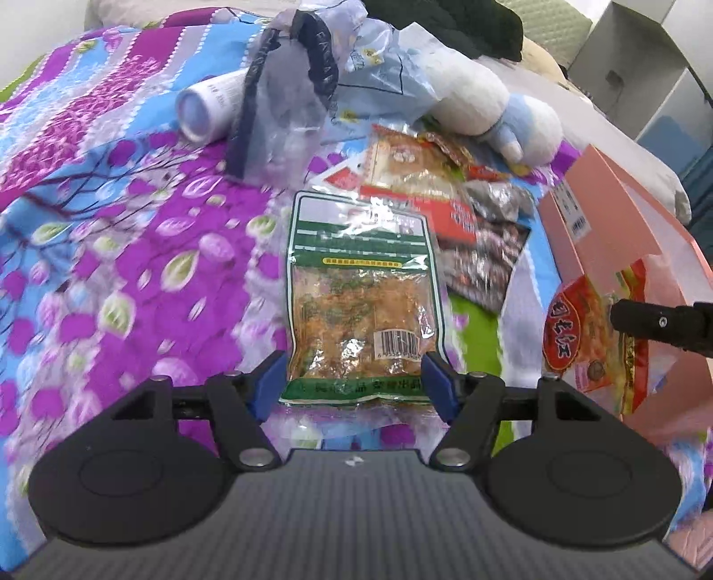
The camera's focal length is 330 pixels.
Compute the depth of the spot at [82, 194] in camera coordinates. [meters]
approx. 0.176m
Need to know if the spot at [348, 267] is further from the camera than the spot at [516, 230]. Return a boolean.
false
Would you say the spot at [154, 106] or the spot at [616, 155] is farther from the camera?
the spot at [616, 155]
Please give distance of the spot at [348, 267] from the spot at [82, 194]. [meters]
approx. 0.203m
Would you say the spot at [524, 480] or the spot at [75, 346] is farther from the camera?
the spot at [75, 346]
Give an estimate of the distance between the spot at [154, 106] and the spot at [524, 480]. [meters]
approx. 0.367m
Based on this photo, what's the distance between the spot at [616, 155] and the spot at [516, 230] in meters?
approx. 0.596m
